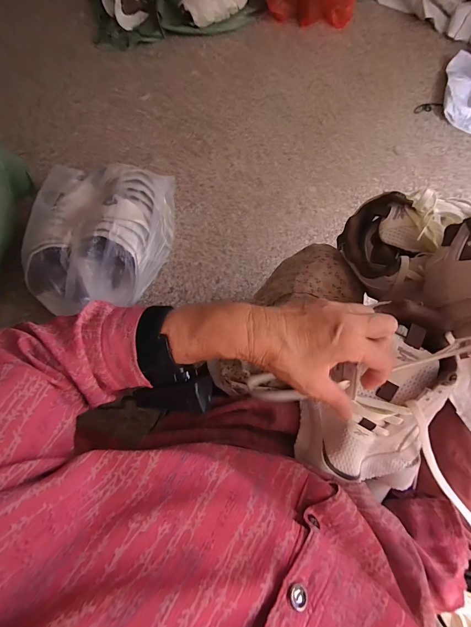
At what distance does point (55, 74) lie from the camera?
114.1 cm

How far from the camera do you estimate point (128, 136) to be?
1.062 metres

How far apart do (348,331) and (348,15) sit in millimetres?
1626

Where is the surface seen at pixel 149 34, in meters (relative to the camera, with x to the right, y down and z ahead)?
(-0.351, -1.133, 1.243)

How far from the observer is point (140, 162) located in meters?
1.028

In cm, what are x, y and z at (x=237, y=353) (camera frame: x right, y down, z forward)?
(0.2, 3.2, 24.7)

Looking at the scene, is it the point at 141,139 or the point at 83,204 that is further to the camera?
the point at 141,139

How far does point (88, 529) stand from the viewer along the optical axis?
19.3 cm

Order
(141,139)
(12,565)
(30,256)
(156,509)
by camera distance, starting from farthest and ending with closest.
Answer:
(141,139) > (30,256) > (156,509) > (12,565)

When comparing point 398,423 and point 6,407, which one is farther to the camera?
point 398,423

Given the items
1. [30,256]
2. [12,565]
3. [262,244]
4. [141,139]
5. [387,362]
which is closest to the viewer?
[12,565]

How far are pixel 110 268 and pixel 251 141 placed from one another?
2.268ft

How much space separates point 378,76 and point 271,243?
0.845 metres

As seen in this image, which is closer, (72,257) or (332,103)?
(72,257)

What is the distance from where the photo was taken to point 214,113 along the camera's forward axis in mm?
1116

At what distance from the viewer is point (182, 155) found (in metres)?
1.049

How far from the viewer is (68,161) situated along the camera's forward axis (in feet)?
3.425

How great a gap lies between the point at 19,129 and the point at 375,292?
127.0 centimetres

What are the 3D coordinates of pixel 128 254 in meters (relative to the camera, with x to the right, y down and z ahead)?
(-0.261, -0.144, 0.749)

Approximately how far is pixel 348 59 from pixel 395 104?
0.280 m

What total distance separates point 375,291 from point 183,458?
1.026 ft

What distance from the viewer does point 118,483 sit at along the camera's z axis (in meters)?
0.222

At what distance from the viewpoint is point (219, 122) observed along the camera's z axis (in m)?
1.101
